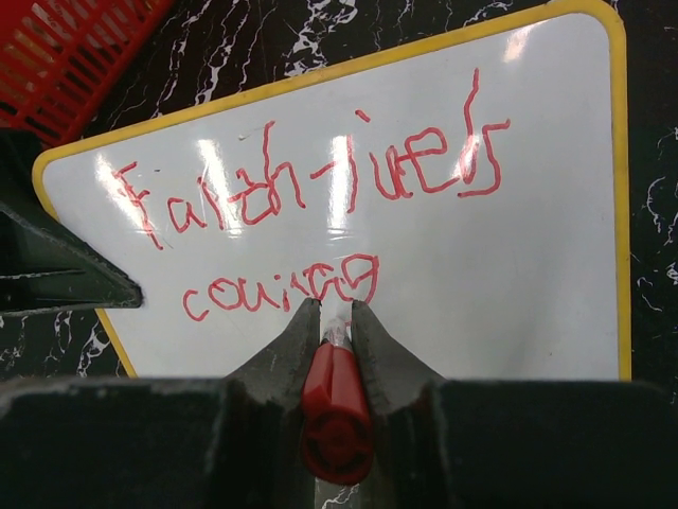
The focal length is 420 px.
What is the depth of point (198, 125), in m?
0.21
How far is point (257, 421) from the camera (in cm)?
4.4
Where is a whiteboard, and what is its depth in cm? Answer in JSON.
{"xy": [436, 179], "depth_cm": 20.0}
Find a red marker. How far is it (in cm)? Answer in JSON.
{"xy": [337, 426], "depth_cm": 7.2}
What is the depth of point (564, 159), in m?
0.19
